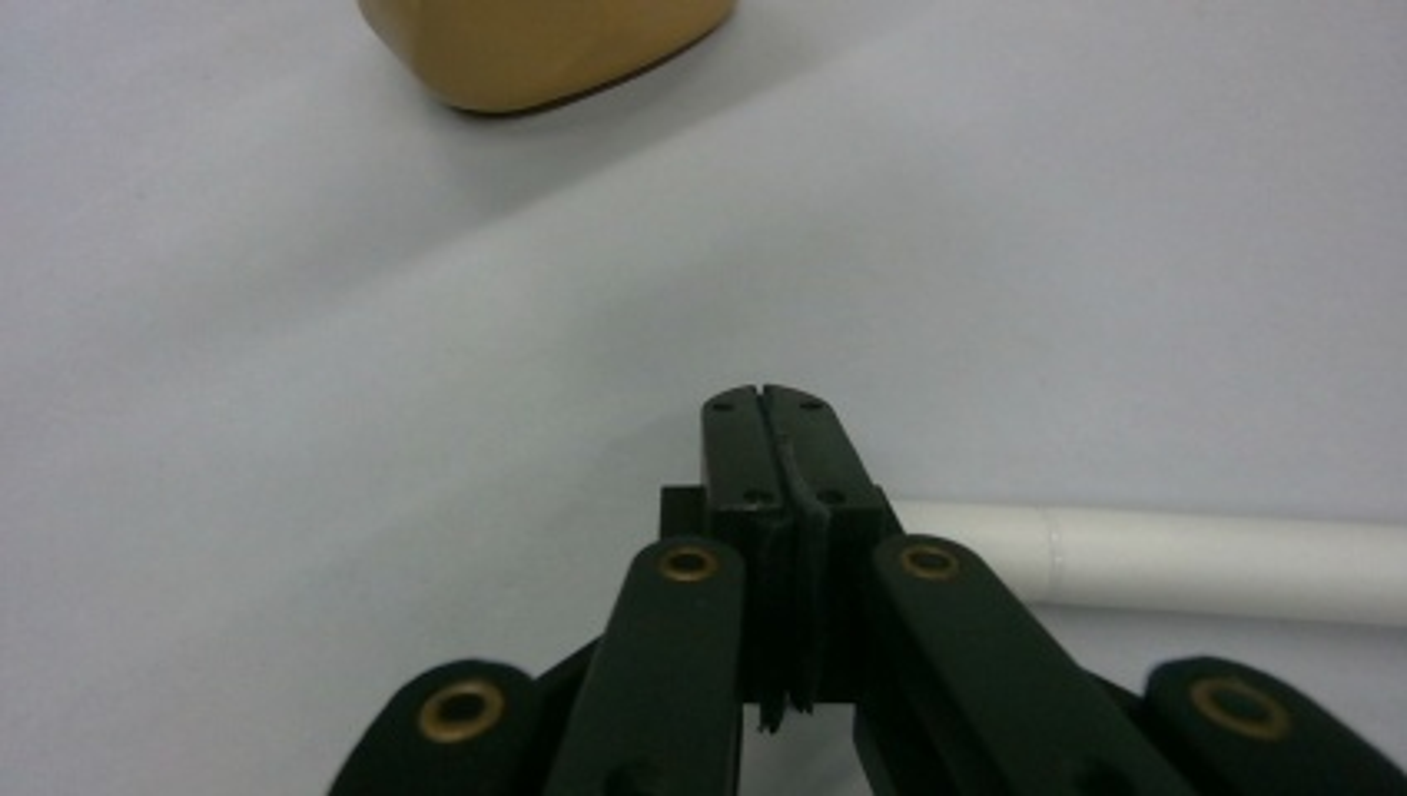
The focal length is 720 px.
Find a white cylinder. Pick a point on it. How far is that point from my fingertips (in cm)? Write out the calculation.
Where the fingertips would meet: at (763, 446), depth: about 11.4 cm
White cylinder: at (1076, 555), depth: about 9.7 cm
Forward = object depth - fingertip depth = 9.7 - 11.4 = -1.7 cm
Right of the fingertips: about 4.1 cm
Down from the fingertips: about 1.4 cm
Distance = sqrt(forward^2 + right^2 + down^2) = sqrt((-1.7)^2 + 4.1^2 + 1.4^2) = 4.7 cm
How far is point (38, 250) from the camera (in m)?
0.157
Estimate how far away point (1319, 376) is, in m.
0.113
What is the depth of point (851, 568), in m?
0.075
